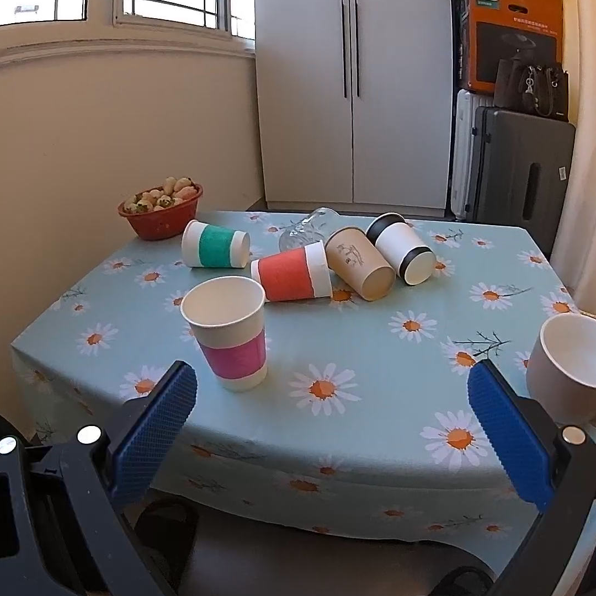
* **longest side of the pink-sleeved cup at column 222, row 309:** 10.5 centimetres.
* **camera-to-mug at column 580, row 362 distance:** 26.0 centimetres.
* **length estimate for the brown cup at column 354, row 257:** 10.4 centimetres.
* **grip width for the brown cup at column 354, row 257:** 5.6 centimetres.
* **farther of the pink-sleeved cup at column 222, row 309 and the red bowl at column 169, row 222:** The red bowl.
